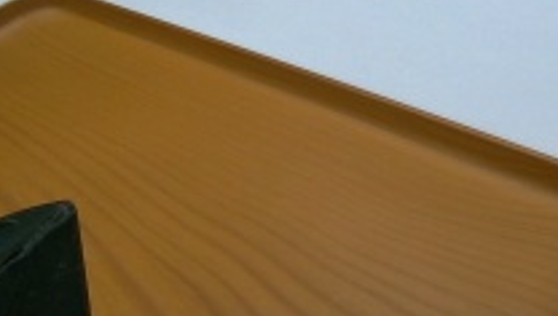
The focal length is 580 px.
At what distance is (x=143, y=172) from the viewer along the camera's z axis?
0.849 ft

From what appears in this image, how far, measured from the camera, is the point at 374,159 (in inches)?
9.43

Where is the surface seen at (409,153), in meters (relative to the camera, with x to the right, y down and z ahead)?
(0.054, -0.001, 0.238)

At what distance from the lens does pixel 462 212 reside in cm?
21.1

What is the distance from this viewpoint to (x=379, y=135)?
0.249 m

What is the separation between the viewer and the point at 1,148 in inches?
11.37

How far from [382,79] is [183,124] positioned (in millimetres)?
97

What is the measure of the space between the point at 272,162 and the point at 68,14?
0.658 ft

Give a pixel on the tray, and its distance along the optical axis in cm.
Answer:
[221, 210], 23.4 cm

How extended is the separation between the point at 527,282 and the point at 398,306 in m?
0.044

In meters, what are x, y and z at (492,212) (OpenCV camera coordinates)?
(0.079, 0.020, 0.209)

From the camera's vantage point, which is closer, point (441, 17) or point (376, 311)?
point (376, 311)

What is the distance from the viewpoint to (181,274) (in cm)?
21.4

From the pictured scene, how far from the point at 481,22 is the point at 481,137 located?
10.0cm

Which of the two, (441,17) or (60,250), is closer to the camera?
(60,250)

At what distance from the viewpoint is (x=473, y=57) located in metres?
0.281

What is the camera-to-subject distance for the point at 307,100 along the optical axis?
273mm
